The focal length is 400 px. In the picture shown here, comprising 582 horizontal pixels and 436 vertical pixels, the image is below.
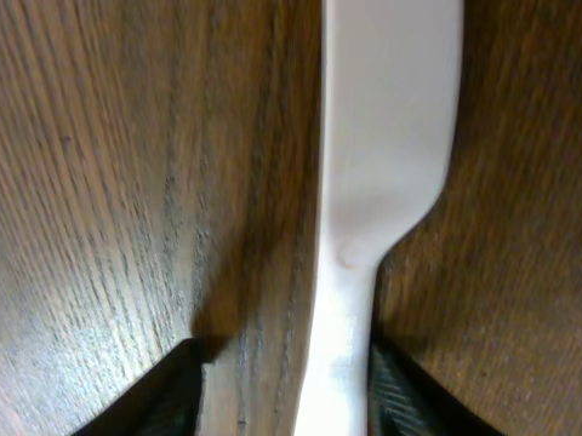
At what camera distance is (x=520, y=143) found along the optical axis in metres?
0.074

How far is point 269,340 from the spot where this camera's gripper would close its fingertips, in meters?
0.006

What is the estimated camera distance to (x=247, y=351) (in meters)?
0.099

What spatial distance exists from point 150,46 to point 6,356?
0.091 m

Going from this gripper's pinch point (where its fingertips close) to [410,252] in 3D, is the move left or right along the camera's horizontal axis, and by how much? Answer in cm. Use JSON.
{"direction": "right", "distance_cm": 2.7}

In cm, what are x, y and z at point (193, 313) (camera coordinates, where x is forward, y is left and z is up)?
(9.4, 2.3, -2.3)

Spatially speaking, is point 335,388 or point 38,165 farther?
point 335,388

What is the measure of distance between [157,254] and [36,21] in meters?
0.049

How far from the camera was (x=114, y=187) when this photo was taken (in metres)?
0.080

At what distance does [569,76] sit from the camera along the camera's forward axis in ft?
0.224

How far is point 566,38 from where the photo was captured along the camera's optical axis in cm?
6.6

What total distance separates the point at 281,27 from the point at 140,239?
0.052 m

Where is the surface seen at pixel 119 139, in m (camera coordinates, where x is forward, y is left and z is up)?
(0.075, 0.033, 0.015)

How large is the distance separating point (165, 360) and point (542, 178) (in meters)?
0.083

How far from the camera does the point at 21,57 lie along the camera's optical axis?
69mm

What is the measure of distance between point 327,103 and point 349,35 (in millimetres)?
12

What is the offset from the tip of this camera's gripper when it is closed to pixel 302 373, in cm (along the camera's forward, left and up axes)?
(0.7, -0.4, -0.7)

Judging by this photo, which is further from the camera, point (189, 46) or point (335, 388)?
point (335, 388)

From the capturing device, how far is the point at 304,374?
0.102 m

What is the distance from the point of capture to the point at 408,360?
7.9 cm

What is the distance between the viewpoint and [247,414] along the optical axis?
11.0cm

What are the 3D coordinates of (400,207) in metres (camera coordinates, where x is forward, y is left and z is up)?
(0.079, -0.022, 0.002)

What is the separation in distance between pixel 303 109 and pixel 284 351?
6.0 centimetres

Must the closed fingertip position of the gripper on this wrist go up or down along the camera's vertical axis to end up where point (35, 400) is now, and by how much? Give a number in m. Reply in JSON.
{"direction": "down", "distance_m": 0.018}
